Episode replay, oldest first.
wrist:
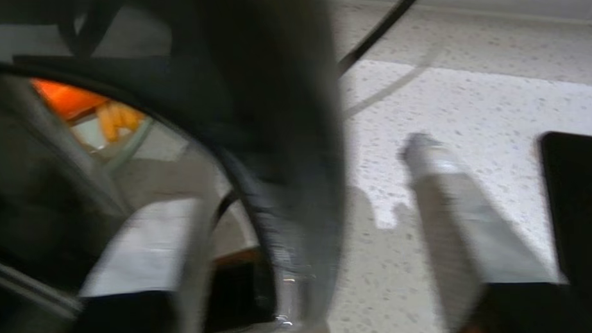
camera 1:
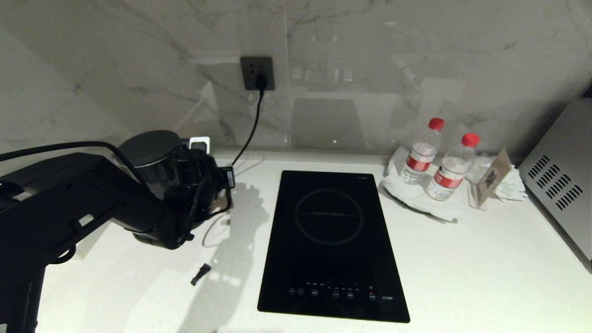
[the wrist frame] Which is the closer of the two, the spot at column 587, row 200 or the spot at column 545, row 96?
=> the spot at column 587, row 200
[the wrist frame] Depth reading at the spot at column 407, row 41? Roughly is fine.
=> 34cm
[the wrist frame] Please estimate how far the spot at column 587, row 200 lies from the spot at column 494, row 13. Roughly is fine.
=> 14cm
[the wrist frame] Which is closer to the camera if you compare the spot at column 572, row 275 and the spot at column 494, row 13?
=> the spot at column 572, row 275
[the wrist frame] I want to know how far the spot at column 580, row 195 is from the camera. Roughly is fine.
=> 28cm
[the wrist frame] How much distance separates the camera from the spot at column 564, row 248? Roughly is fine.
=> 26cm
